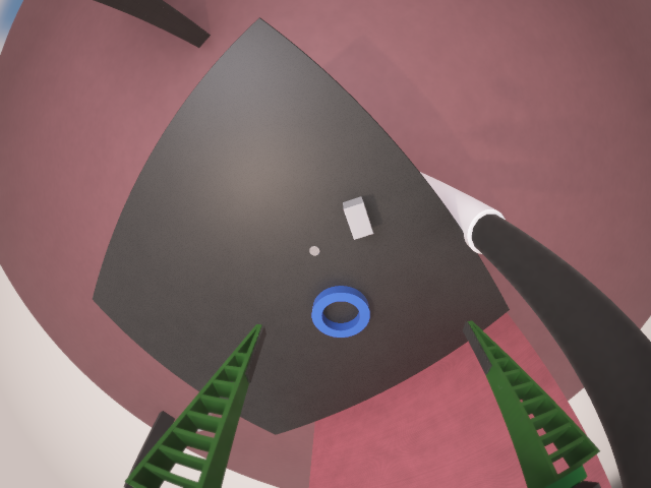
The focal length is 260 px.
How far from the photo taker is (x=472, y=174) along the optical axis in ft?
3.821

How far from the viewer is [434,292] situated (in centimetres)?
49.6

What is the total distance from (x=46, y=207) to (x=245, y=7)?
2.356 m

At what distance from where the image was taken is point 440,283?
0.487m

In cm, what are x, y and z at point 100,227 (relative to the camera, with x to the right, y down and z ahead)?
(-165.0, -12.3, 139.6)

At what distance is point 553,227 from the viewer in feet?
4.042

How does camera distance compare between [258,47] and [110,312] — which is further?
[110,312]

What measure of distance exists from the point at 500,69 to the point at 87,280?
3.344m

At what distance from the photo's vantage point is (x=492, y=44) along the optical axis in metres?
0.868

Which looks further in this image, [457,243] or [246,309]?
[246,309]

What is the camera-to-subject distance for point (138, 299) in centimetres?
55.5

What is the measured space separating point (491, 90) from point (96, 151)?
94.66 inches

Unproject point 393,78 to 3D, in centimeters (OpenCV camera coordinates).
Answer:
(31.5, -77.1, 101.4)

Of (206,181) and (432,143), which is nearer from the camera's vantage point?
(206,181)

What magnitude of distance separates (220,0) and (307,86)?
124.6cm

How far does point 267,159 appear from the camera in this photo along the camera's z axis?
0.411 metres

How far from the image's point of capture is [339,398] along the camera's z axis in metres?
0.650
